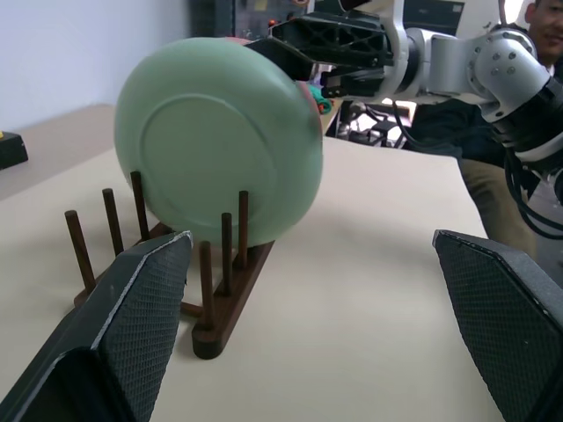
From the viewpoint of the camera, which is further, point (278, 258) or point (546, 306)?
point (278, 258)

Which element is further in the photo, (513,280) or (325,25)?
(325,25)

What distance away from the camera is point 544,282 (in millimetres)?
66

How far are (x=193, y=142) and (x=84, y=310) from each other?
0.243 m

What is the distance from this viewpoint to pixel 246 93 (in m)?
0.258

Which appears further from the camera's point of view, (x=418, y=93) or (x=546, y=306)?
(x=418, y=93)

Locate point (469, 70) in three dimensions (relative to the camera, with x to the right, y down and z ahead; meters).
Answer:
(0.157, -0.121, 0.285)

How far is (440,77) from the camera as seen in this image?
0.287 metres

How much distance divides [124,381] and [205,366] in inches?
7.97

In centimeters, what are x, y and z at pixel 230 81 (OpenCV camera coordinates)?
(-3.7, -10.0, 25.7)

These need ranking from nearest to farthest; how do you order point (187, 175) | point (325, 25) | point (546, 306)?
1. point (546, 306)
2. point (325, 25)
3. point (187, 175)

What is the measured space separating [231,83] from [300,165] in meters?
0.084

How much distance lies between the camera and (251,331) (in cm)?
27.9

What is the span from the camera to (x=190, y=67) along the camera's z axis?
25.8 centimetres

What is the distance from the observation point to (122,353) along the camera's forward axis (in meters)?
0.062

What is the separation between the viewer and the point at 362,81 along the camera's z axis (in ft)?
0.894

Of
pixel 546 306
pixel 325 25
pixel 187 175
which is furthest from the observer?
pixel 187 175

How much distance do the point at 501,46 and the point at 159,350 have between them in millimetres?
326

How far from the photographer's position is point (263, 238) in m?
0.335

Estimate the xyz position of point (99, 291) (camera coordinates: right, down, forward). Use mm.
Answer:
(-34, 14, 65)

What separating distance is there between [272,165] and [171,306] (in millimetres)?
210

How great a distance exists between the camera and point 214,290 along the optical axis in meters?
0.304

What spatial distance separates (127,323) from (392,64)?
0.862 ft
